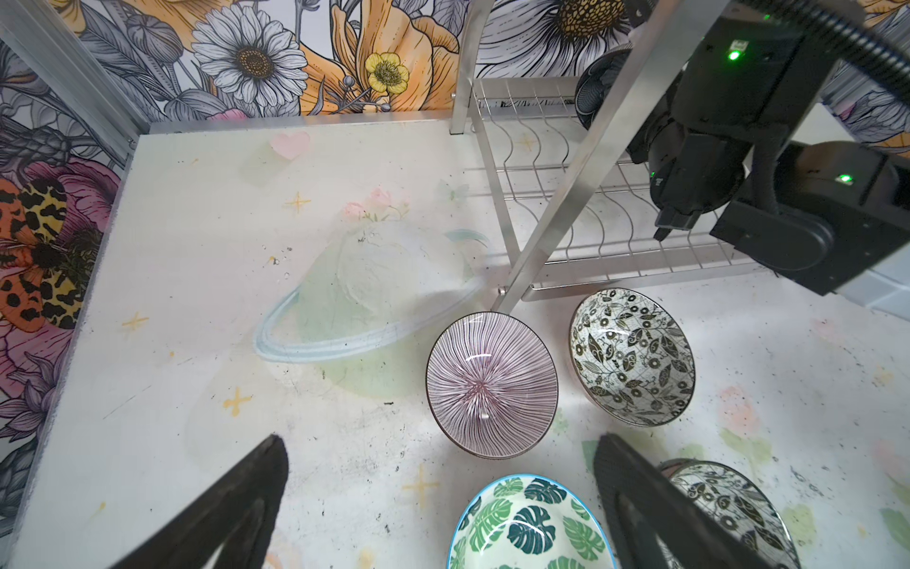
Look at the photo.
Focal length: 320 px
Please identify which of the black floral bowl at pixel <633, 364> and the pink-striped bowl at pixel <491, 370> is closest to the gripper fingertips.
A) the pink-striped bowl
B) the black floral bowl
A
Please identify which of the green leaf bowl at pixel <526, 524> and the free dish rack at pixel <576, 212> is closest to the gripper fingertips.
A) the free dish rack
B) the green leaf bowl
A
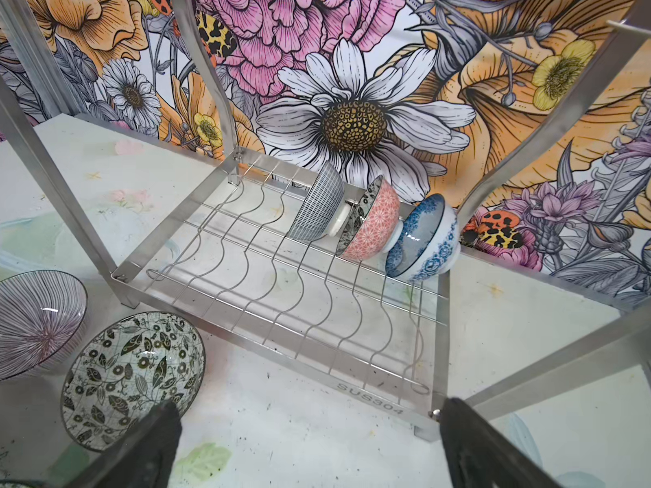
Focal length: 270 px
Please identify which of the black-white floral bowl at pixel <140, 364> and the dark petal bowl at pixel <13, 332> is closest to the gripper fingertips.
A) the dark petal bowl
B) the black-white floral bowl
B
